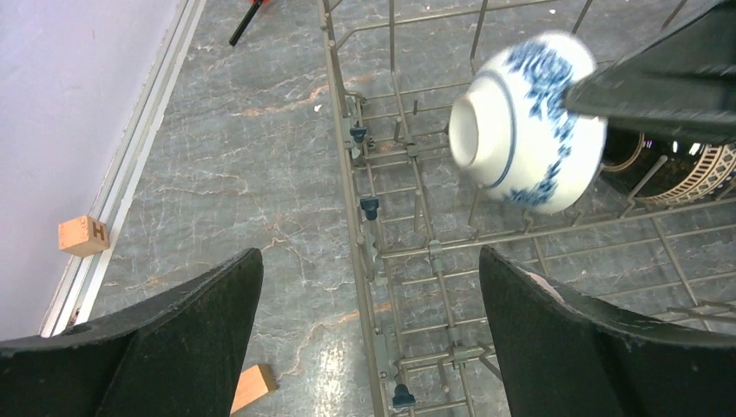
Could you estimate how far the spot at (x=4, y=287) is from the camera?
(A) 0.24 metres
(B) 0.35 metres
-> B
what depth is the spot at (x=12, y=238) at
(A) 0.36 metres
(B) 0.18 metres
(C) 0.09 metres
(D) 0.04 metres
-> A
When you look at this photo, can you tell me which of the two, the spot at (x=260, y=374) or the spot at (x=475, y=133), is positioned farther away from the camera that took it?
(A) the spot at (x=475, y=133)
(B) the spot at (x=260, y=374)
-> B
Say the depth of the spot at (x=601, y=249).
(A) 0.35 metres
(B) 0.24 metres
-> A
